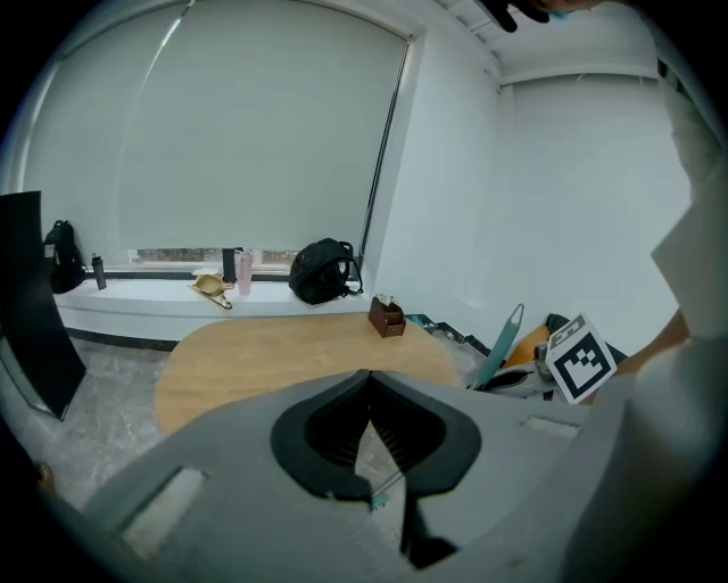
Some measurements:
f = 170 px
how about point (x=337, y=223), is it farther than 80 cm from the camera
Yes
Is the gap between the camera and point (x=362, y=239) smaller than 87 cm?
No
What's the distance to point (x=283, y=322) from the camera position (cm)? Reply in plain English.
From the lens, point (x=283, y=322) is about 64.2 cm away.
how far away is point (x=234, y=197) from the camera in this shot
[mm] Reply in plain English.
The range from the camera to point (x=234, y=197) is 766 mm.
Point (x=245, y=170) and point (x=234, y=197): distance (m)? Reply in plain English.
The actual distance between point (x=245, y=170) and point (x=234, y=197) is close to 0.165 m.
